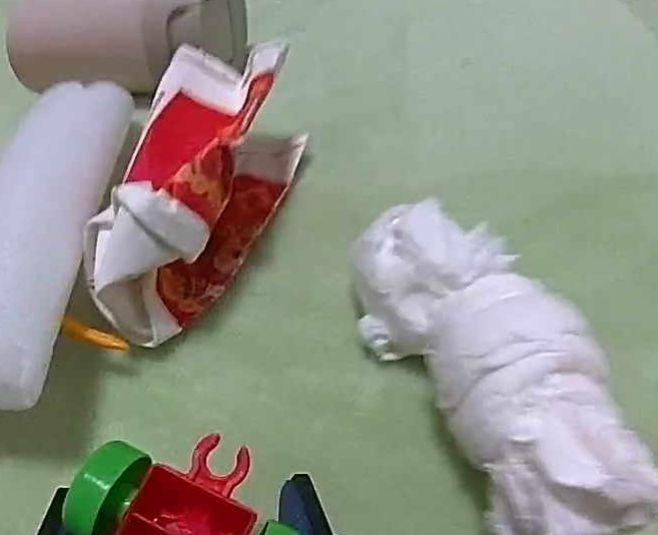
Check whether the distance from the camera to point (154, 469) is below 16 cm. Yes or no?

Yes.

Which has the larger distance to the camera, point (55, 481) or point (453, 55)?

Point (453, 55) is deeper.

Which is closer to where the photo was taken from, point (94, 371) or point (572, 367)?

Point (572, 367) is nearer the lens.

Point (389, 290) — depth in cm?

About 13.5 cm.

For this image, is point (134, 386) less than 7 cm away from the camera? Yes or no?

No.

